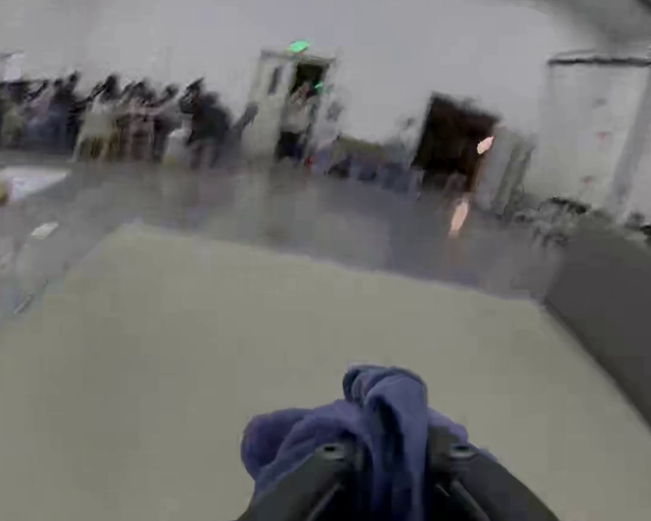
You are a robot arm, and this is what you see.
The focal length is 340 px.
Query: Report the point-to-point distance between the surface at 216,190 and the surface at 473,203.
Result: 5.37 metres.
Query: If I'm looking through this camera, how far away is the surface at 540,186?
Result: 6.84 metres.
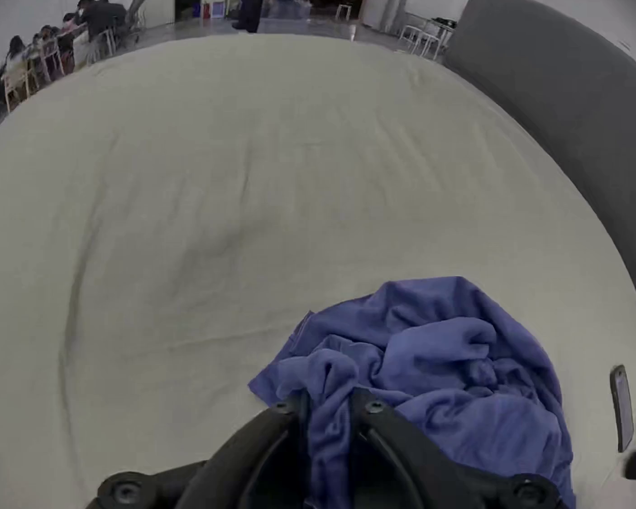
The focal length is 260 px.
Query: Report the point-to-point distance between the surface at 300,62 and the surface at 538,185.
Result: 0.62 metres.
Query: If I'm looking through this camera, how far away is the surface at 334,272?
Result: 0.22 metres.
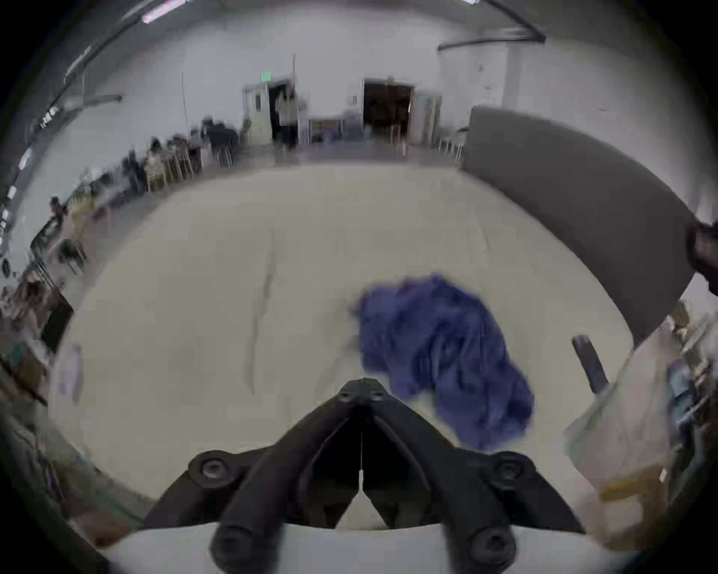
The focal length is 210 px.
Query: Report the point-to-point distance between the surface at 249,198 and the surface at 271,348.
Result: 0.74 metres.
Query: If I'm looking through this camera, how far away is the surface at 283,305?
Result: 0.38 metres.
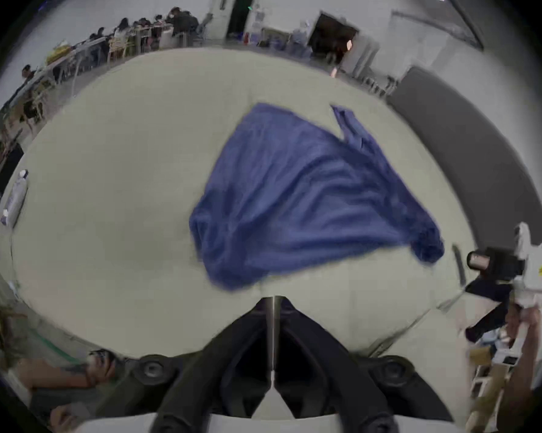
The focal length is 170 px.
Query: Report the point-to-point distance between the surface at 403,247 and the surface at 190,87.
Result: 0.71 metres.
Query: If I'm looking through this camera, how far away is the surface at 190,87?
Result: 0.39 metres.
